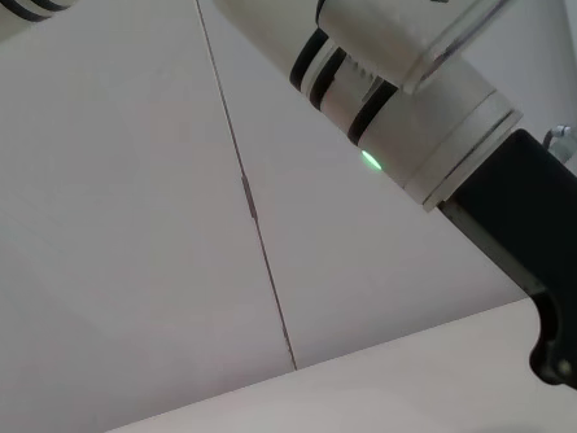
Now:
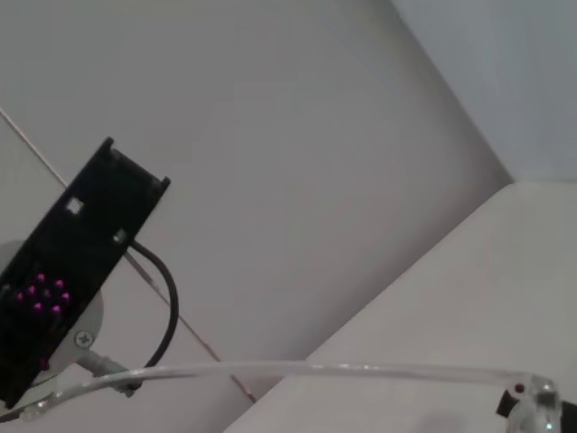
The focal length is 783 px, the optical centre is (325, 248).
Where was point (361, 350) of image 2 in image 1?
[422, 355]
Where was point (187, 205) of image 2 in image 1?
[318, 159]
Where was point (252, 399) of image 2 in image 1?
[294, 366]
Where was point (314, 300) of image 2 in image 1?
[390, 297]
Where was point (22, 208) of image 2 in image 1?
[178, 96]
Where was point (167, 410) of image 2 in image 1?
[217, 339]
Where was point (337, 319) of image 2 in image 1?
[403, 326]
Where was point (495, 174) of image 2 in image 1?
out of view
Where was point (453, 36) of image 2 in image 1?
out of view
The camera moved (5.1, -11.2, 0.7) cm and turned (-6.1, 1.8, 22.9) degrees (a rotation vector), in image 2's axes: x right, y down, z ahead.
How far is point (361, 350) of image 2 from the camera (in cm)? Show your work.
Same point in image 1: (422, 355)
Lens distortion: small
With the camera's turn undone = (422, 355) rotated by (6.1, -1.8, -22.9) degrees = (414, 232)
Shift in y = 232 - 350 = -118 px
Pixels from centre = 232 - 248 = -16 px
Depth = (focal length * move down - pixels from centre * move ahead) / shift = (783 * (-11.2) - (-16) * 0.7) / (-118) = (-8769.6 - (-11.2)) / (-118) = -8758.4 / (-118) = 74.2 cm
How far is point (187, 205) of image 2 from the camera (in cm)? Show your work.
Same point in image 1: (318, 159)
Lens distortion: small
With the camera's turn undone = (318, 159) rotated by (6.1, -1.8, -22.9) degrees = (242, 90)
Shift in y = 90 - 205 = -115 px
Pixels from centre = 90 - 248 = -158 px
Depth = (focal length * move down - pixels from centre * move ahead) / shift = (783 * (-11.2) - (-158) * 0.7) / (-115) = (-8769.6 - (-110.6)) / (-115) = -8659 / (-115) = 75.3 cm
